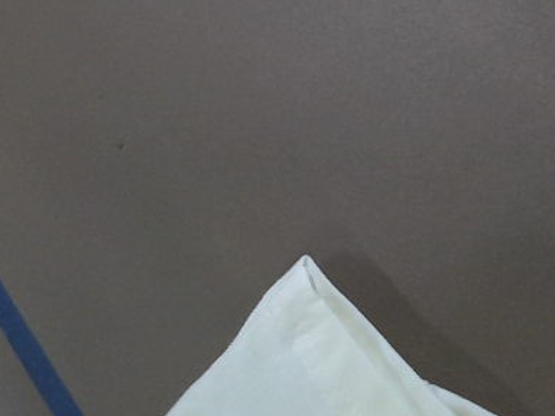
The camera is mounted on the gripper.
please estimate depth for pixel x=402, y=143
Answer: 0.210 m.
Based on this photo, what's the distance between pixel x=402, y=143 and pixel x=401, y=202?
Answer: 0.019 m.
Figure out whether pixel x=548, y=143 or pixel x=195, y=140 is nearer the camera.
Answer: Pixel x=548, y=143.
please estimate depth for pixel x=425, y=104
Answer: 0.209 m.
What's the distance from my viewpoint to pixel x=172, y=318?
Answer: 0.233 m.
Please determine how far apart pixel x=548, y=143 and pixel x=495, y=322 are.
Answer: 0.056 m.
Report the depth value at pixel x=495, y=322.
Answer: 0.192 m.
